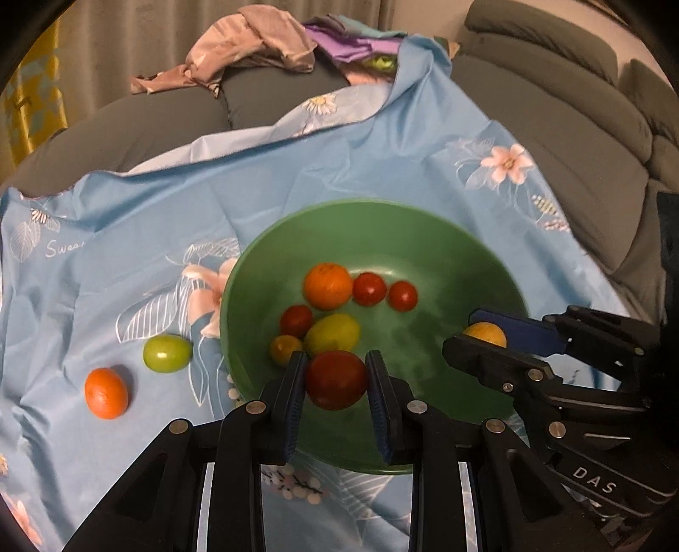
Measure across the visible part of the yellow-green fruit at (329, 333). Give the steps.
True size ≈ 4.2 cm
Edges: (305, 336), (360, 330)
Size in the image = √((360 - 305)² + (336 - 330)²) = 55 px
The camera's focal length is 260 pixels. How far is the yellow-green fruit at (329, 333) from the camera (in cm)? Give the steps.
Distance = focal length · true size / size in the image = 260 · 4.2 / 55 = 19.9 cm
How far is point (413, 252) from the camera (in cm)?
24.0
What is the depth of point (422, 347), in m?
0.217
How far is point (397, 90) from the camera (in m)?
0.395
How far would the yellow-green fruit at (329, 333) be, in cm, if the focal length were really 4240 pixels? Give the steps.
Distance = focal length · true size / size in the image = 4240 · 4.2 / 55 = 323.8 cm
